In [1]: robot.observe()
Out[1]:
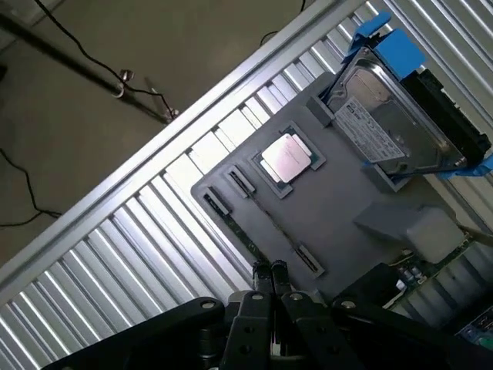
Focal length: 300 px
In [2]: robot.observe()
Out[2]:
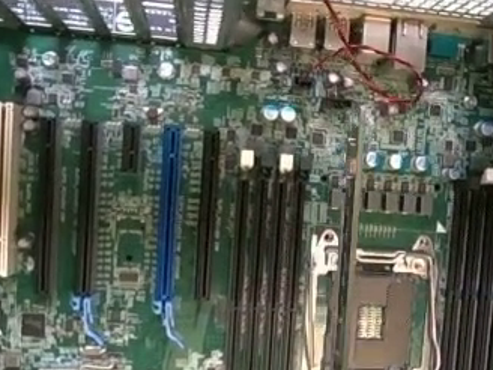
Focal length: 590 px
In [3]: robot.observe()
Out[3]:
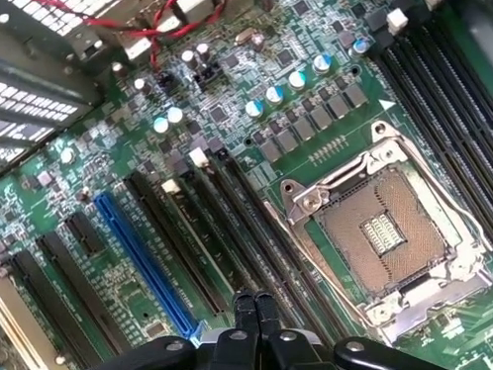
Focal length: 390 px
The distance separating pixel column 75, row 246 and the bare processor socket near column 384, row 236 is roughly 7 inches.
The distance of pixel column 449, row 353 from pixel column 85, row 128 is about 9 inches.
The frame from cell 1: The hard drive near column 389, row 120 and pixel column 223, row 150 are 7 inches apart.
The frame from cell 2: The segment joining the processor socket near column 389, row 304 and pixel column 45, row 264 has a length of 7 inches.
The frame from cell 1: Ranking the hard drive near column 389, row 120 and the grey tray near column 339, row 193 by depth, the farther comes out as the grey tray.
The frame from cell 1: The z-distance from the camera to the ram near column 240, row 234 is 13 inches.
